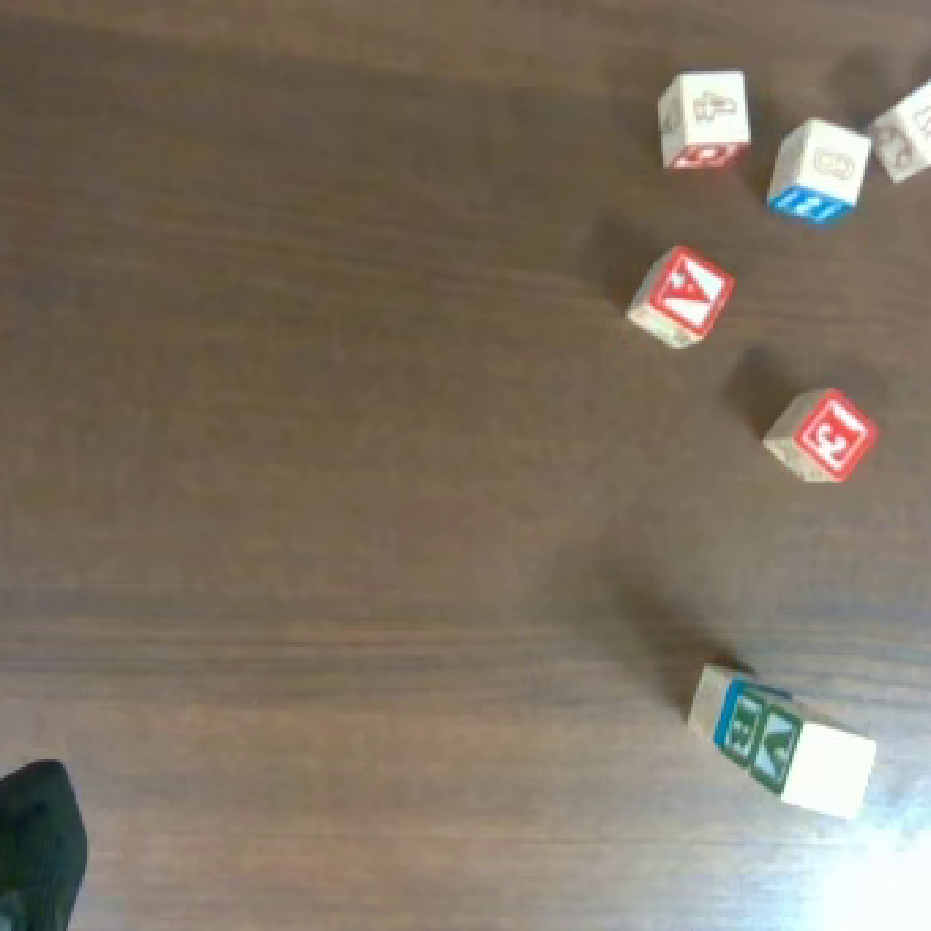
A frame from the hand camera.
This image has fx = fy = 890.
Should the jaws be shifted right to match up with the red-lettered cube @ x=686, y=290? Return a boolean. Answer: true
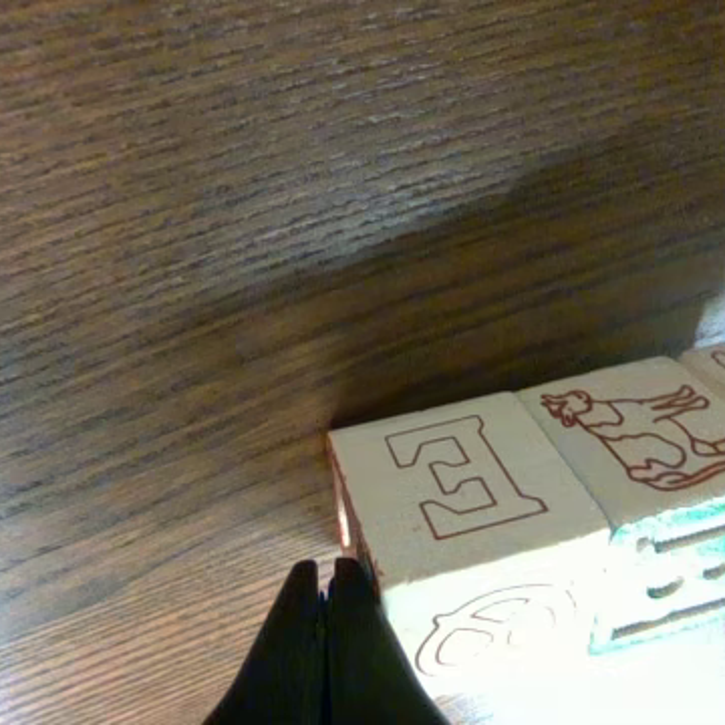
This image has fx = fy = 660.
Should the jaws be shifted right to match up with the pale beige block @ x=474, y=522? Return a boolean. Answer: true
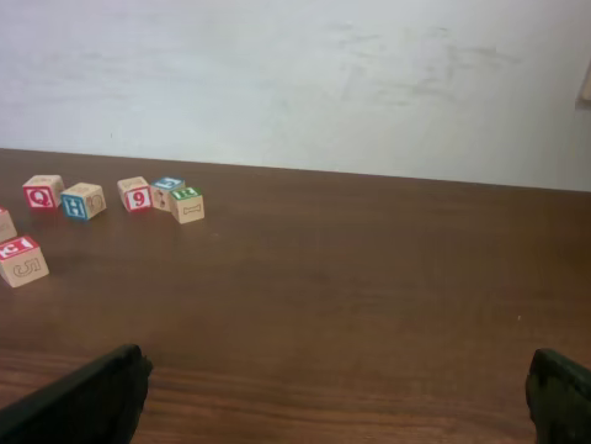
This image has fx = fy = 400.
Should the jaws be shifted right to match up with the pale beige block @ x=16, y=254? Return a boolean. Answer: false
